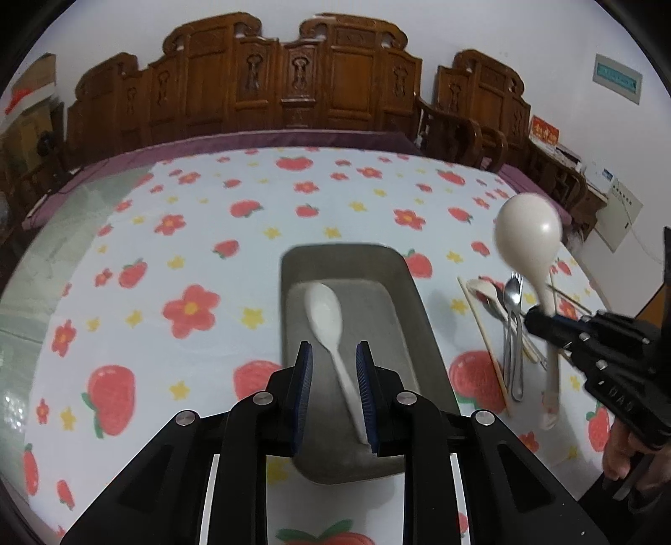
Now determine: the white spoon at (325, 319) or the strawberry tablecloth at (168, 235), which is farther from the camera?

strawberry tablecloth

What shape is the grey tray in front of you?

The grey tray is a rectangle with rounded corners.

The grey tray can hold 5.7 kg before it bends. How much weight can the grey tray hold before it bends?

5.7 kg

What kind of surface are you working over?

I am working over a table covered with a white cloth printed with strawberries and flowers.

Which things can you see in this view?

I can see a grey tray, white spoons, metal cutlery, wooden sticks, a patterned tablecloth, carved wooden seating and black grippers.

